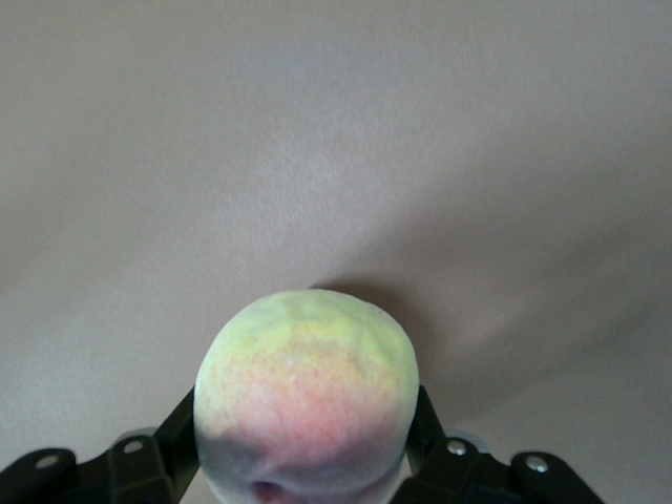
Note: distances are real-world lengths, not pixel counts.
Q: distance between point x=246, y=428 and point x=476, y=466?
6.1 centimetres.
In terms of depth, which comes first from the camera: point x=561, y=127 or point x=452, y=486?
Point x=452, y=486.
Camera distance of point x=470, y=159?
15.0 centimetres.
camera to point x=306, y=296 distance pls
12.7 centimetres.
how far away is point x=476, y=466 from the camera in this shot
10.4 centimetres.
